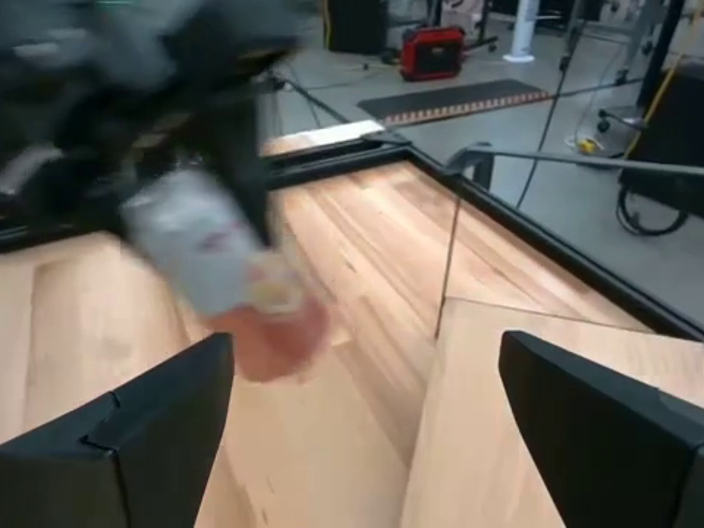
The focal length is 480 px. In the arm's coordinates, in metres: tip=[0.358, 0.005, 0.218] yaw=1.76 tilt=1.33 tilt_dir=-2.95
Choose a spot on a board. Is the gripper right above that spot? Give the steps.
Board: pixel (486, 418)
Spot straight below the gripper: below the picture
Offset right in the picture ≈ 0.086 m
Offset up in the picture ≈ 0.123 m
Picture right, in the arm's axes = (cos(yaw), sin(yaw)) = (cos(1.76), sin(1.76)) = (-0.188, 0.982)
Picture up, in the arm's axes = (-sin(yaw), cos(yaw)) = (-0.982, -0.188)
Move = offset right × picture right + offset up × picture up = 0.086 × (-0.188, 0.982) + 0.123 × (-0.982, -0.188) = (-0.137, 0.061) m
Target = tip + move = (0.358, 0.005) + (-0.137, 0.061) = (0.221, 0.066) m
Length of the move = √((-0.137)² + 0.061²) = 0.150 m
Lined up (within 0.02 m)? 0.150 ≥ 0.02, so no
